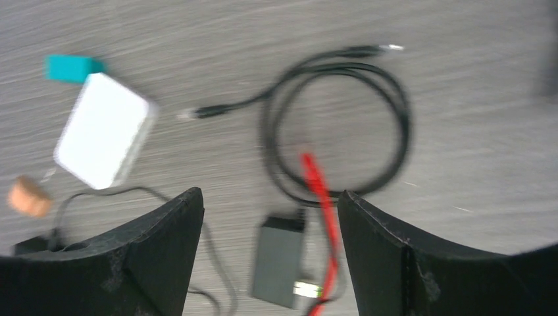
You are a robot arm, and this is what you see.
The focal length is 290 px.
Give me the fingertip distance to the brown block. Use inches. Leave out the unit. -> 12.7
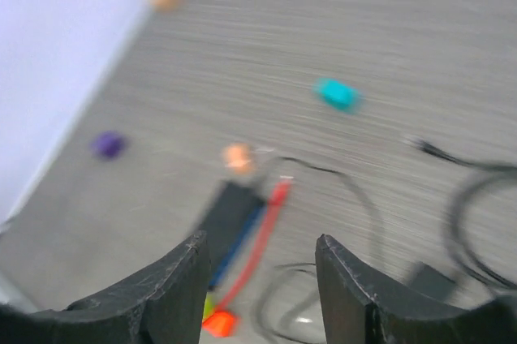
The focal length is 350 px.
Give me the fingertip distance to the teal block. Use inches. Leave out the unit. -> 14.8
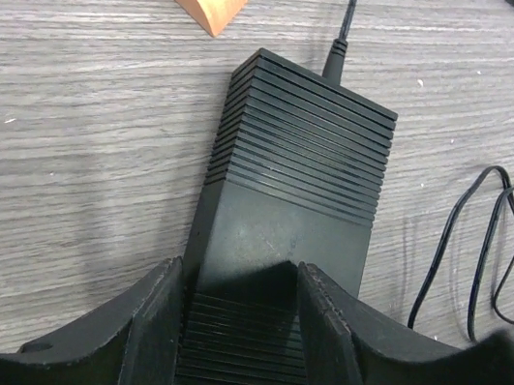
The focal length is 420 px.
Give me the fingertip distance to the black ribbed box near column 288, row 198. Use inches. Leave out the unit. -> 1.2
